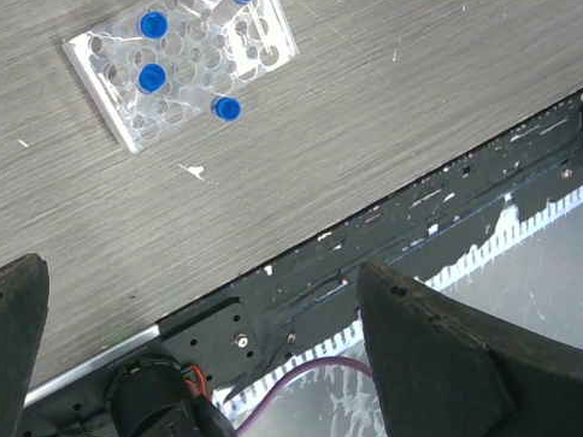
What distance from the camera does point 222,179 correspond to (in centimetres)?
39.2

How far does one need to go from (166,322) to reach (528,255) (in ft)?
1.353

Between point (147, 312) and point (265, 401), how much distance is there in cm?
13.2

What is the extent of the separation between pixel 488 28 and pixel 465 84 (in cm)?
5.1

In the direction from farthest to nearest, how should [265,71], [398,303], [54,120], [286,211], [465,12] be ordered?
[465,12]
[286,211]
[265,71]
[54,120]
[398,303]

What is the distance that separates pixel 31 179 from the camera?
1.044ft

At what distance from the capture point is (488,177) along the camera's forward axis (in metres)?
0.543

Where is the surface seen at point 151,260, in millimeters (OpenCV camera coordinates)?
(-106, 32, 382)

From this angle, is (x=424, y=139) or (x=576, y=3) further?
(x=576, y=3)

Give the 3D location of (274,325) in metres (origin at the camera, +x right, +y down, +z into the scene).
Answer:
(-0.017, 0.093, 0.461)

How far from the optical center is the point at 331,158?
0.439 meters

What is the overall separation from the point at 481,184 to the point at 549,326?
24.8 cm

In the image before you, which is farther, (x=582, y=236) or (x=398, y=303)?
(x=582, y=236)

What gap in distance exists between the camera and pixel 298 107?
40.6cm

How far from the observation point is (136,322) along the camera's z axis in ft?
1.288

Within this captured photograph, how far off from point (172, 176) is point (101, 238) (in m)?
0.068

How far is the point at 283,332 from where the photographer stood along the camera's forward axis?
0.468 m

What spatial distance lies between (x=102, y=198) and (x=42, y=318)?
22.3cm

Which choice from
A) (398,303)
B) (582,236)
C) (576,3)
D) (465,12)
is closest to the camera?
(398,303)

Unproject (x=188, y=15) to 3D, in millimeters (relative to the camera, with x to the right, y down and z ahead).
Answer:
(-66, -130, 323)

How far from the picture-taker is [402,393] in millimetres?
120

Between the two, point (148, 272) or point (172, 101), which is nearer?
point (172, 101)

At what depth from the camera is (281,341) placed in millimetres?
469
